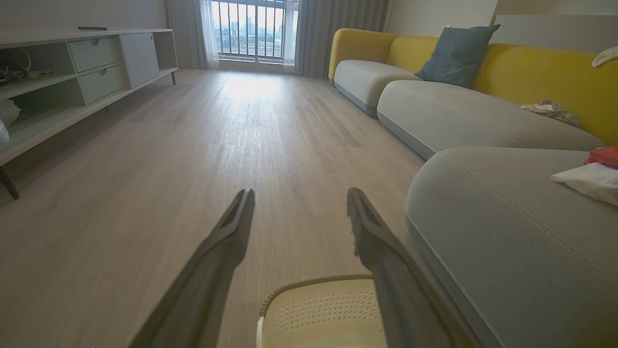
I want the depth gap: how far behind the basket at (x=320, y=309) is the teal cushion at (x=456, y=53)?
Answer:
around 111.3 centimetres
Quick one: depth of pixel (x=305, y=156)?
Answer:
around 126.0 centimetres
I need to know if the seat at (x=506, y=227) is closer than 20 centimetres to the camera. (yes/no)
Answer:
no
